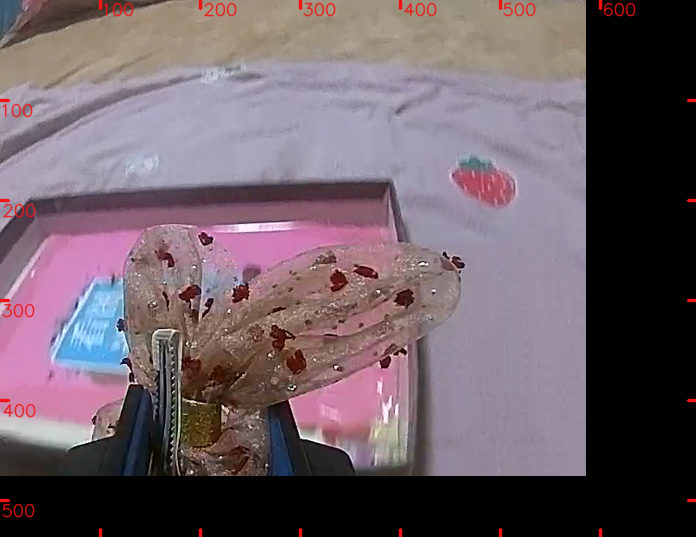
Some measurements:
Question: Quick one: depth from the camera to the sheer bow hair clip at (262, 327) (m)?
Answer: 0.130

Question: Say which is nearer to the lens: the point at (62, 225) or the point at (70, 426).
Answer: point at (70, 426)

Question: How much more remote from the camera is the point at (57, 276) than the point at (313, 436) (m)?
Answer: 0.123

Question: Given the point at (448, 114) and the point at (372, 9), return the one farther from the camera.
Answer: point at (372, 9)

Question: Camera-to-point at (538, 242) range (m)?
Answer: 0.361

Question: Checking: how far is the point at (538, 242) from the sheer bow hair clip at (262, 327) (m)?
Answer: 0.299

